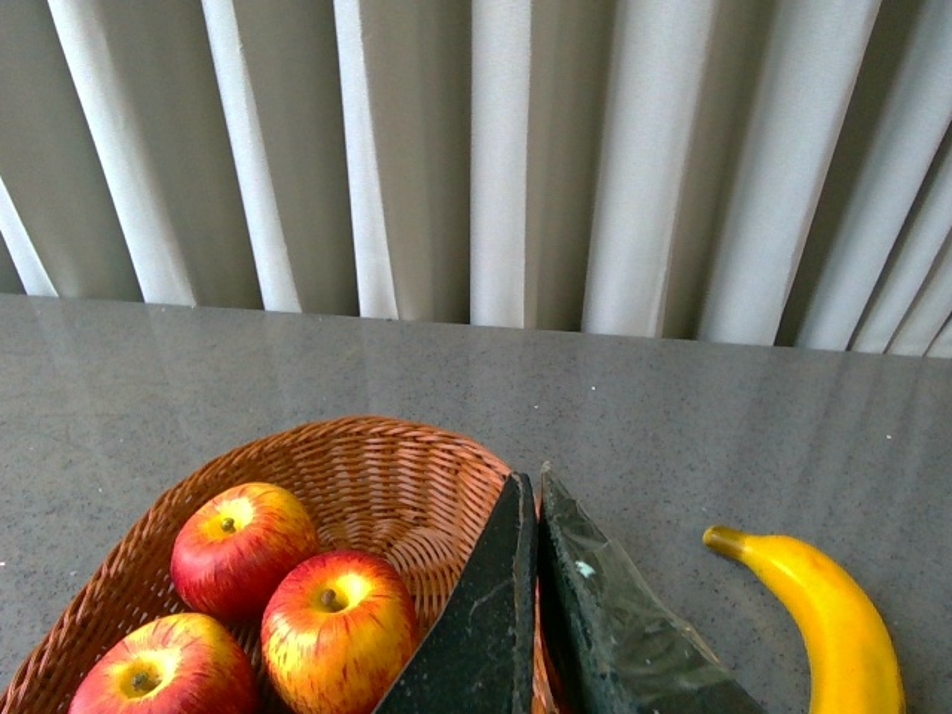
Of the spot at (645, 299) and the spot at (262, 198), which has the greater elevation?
the spot at (262, 198)
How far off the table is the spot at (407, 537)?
about 1.8 cm
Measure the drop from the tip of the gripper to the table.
about 24.7 cm
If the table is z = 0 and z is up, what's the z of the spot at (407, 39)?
about 29.2 cm
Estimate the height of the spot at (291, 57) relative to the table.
about 27.5 cm
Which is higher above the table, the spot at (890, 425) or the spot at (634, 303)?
the spot at (634, 303)
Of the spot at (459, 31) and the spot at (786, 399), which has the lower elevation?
the spot at (786, 399)
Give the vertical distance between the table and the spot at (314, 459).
about 5.6 cm
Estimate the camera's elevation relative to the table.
about 31.8 cm
